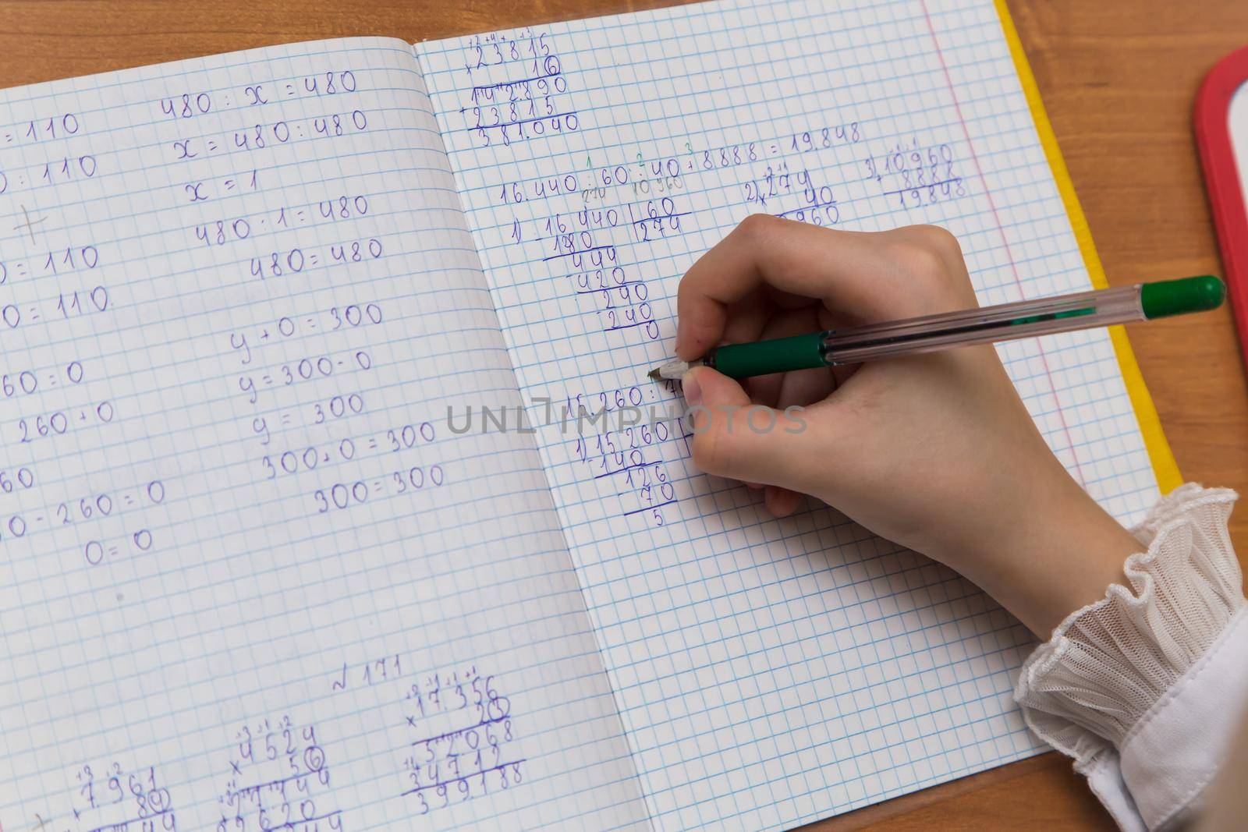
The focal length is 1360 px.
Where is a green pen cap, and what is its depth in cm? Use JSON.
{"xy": [1182, 295], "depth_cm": 32.6}
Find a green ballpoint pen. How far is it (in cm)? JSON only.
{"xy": [964, 330], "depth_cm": 35.2}
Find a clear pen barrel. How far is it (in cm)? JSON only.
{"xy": [983, 324], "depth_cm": 34.9}
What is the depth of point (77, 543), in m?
0.366
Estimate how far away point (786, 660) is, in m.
0.397
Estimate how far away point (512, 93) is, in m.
0.417
